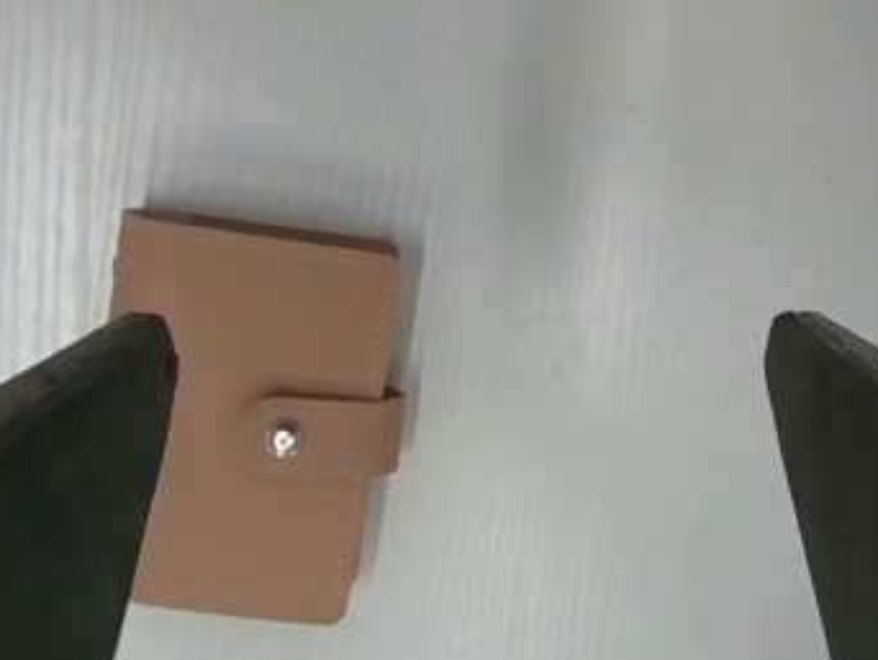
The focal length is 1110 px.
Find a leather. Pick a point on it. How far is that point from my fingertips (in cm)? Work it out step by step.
Where the fingertips would meet: at (465, 334), depth ≈ 15.0 cm
Leather: at (275, 296), depth ≈ 29.8 cm
Forward = object depth − fingertip depth = 29.8 − 15.0 = 14.8 cm
Right of the fingertips ≈ -5.2 cm
Down from the fingertips ≈ 0.7 cm
Straight-line distance = √(forward² + right² + down²) = √(14.8² + (-5.2)² + 0.7²) = 15.7 cm
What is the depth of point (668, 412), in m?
0.322
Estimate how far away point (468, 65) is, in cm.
30.5
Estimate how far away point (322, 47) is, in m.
0.302
